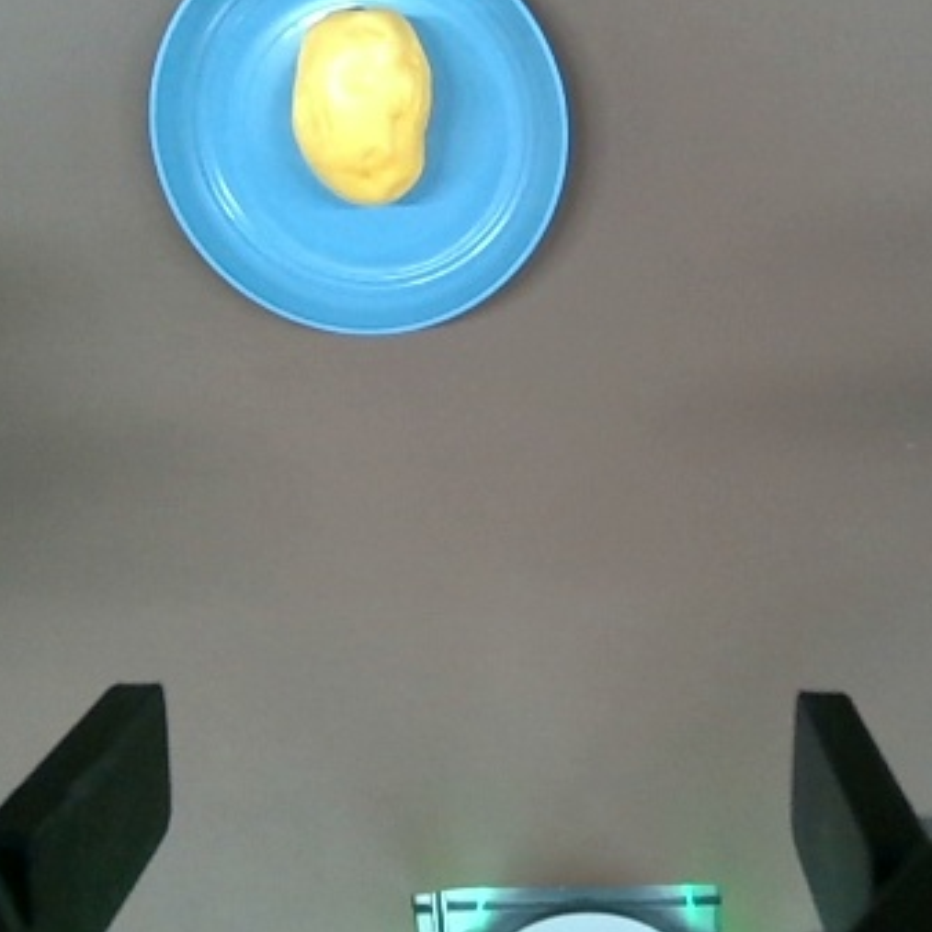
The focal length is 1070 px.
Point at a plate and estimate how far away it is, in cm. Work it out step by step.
Location: (343, 266)
Edge pixels: (153, 124), (566, 124)
Size in pixels = 566 - 153 = 413 px
True size ≈ 19.9 cm
Depth = focal length * true size / size in pixels = 1070 * 19.9 / 413 = 51.6 cm
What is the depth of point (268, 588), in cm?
60.0
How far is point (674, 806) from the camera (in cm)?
64.1
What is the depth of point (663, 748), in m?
0.628
